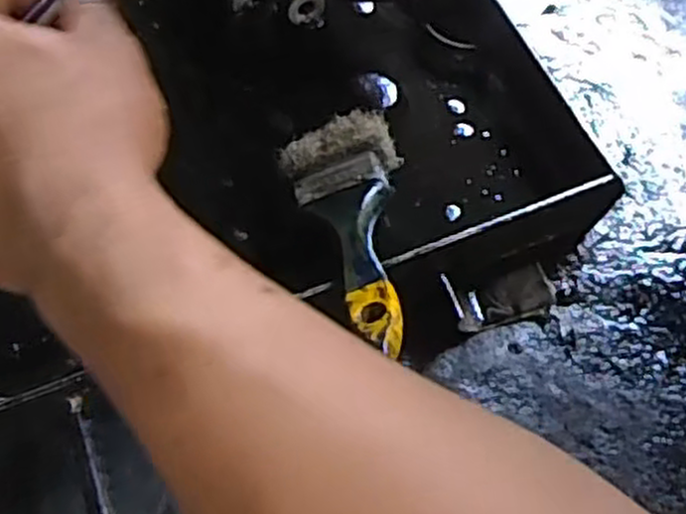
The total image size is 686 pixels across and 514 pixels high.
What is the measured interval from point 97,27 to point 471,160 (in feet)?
0.795

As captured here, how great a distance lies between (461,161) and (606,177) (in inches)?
3.33

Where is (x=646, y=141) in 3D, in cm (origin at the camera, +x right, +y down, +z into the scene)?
(18.5, -7.0, 48.6)

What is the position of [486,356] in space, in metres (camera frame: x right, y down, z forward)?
(0.075, 0.052, 0.414)

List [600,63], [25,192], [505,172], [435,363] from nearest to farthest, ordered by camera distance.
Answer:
[25,192]
[435,363]
[505,172]
[600,63]

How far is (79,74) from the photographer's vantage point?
0.250 meters

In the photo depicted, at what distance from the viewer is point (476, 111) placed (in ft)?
1.546

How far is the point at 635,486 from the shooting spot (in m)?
0.390

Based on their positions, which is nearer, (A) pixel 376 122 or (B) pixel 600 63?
(A) pixel 376 122

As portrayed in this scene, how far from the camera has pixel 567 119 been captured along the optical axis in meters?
0.425

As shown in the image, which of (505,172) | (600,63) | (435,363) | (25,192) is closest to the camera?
(25,192)

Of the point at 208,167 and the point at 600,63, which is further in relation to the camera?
the point at 600,63

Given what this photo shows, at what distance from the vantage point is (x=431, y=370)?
1.345ft

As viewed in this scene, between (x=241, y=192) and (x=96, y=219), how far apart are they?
0.726 ft

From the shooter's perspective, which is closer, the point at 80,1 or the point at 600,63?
the point at 80,1

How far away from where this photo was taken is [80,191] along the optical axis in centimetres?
22.8

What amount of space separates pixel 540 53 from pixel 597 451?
0.258 meters

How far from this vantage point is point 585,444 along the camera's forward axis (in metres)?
0.397

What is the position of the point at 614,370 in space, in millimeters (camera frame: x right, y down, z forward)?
(142, 60, 415)

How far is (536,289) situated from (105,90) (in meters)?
0.262

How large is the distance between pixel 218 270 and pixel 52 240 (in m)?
0.051

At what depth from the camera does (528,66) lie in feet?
1.486

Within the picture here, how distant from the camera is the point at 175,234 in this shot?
223mm
